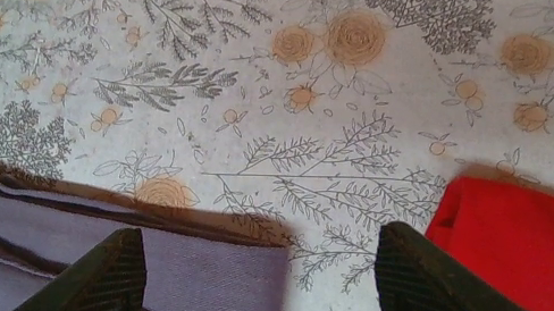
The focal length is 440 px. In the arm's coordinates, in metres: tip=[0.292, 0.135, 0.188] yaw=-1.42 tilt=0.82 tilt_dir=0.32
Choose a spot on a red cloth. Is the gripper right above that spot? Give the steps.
Red cloth: at (540, 248)
Where the gripper would land: (313, 251)
Offset right in the image ≈ 0.116 m
Offset up in the image ≈ 0.000 m
Image right, in the arm's axes = (cos(yaw), sin(yaw)) = (cos(-1.42), sin(-1.42)) = (0.150, -0.989)
Image up, in the arm's axes = (-sin(yaw), cos(yaw)) = (0.989, 0.150)
Move = offset right × image right + offset up × image up = 0.116 × (0.150, -0.989) + 0.000 × (0.989, 0.150) = (0.017, -0.115) m
Target = tip + move = (0.292, 0.135) + (0.017, -0.115) = (0.309, 0.020) m
Distance to move = √(0.017² + (-0.115)²) = 0.116 m
Lined up (within 0.02 m)? 0.116 ≥ 0.02, so no
